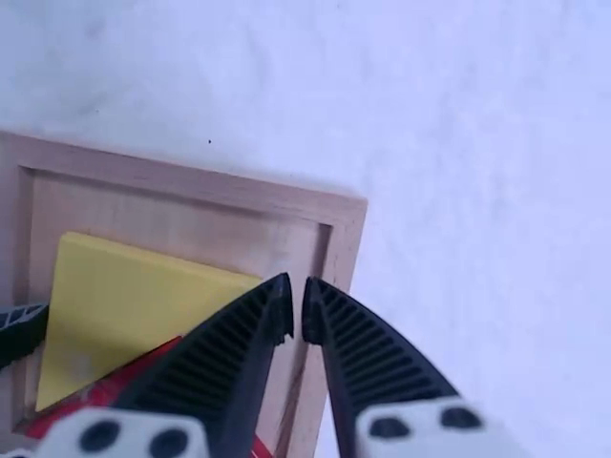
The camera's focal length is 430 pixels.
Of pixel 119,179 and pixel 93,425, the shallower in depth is pixel 93,425.
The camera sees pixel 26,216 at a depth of 148 millimeters.
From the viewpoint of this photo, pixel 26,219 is 148 millimeters away.
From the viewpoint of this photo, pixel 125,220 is 149 millimeters away.
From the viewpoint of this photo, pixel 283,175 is 146 millimeters away.
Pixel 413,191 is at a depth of 148 millimeters.
